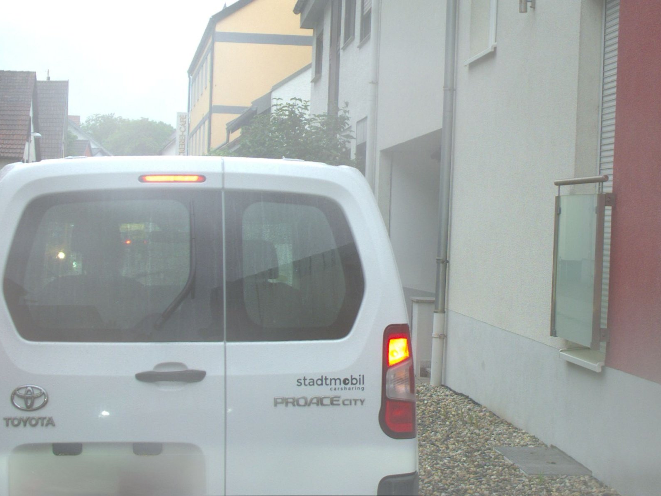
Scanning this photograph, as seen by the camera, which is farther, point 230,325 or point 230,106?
point 230,106

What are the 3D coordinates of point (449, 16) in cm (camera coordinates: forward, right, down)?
(1508, 127, -245)

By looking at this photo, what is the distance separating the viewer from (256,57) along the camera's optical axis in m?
54.2

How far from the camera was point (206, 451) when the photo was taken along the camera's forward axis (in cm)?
490

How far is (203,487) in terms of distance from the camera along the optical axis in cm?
491

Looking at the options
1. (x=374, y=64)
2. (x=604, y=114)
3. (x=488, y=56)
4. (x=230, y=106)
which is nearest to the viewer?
(x=604, y=114)

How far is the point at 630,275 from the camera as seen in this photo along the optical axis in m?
8.37

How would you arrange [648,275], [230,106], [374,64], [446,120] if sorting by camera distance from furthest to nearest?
[230,106]
[374,64]
[446,120]
[648,275]

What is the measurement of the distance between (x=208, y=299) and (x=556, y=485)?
4210 mm

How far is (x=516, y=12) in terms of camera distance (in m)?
11.7

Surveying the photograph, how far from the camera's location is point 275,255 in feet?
16.5

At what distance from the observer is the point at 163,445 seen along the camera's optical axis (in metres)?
4.90

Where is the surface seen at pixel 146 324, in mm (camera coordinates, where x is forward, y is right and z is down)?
(4979, -648, 269)

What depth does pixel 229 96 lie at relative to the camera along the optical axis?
54127 mm

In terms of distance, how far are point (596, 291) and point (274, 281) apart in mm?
4411

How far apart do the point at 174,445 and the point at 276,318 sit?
57cm

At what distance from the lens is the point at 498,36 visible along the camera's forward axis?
13238 millimetres

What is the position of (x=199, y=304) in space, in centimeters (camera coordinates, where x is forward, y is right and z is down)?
(497, -46, 20)

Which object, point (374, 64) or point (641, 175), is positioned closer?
point (641, 175)

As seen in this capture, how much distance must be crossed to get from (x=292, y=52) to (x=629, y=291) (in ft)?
153

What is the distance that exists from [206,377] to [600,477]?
449cm

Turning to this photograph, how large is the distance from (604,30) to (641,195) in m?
1.65

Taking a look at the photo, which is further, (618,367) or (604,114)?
(604,114)
